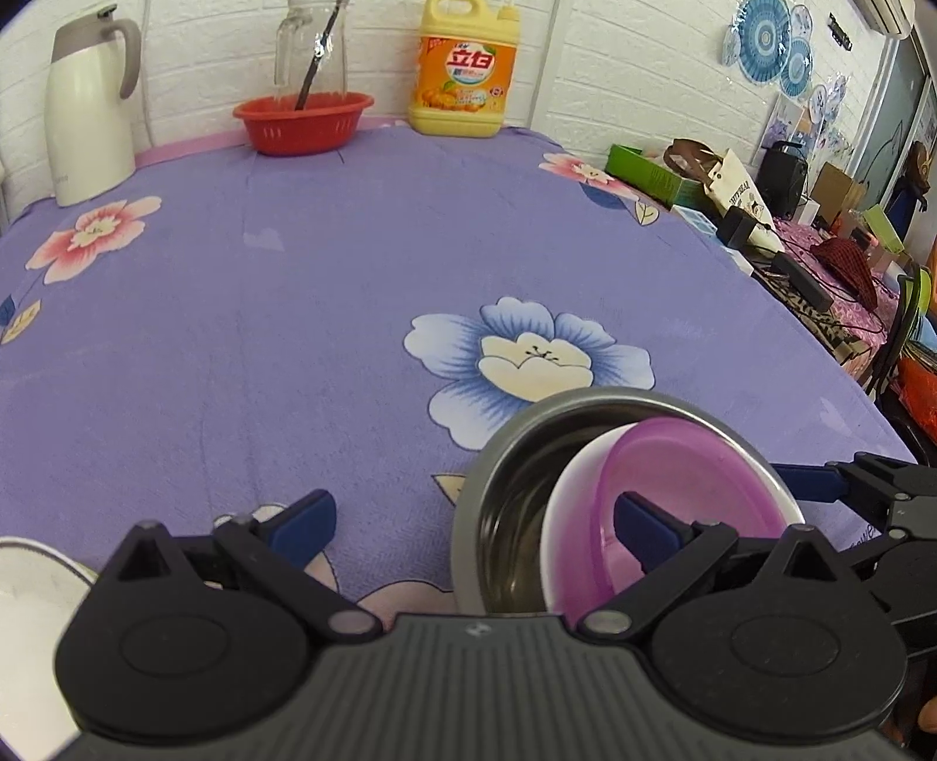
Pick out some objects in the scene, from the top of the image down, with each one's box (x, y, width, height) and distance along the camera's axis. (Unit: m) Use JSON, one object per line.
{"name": "yellow detergent jug", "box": [409, 0, 111, 137], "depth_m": 0.488}
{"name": "glass jar", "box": [274, 0, 73, 109], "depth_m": 0.352}
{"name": "red plastic basket", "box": [234, 92, 140, 64], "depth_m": 0.417}
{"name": "white tote bag", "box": [664, 139, 120, 114], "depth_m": 0.754}
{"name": "green box", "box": [605, 145, 109, 68], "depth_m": 0.814}
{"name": "metal bowl", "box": [451, 388, 348, 227], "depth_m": 0.146}
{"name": "pink plastic bowl", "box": [541, 417, 262, 207], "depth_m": 0.147}
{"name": "white plate", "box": [539, 424, 265, 189], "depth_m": 0.123}

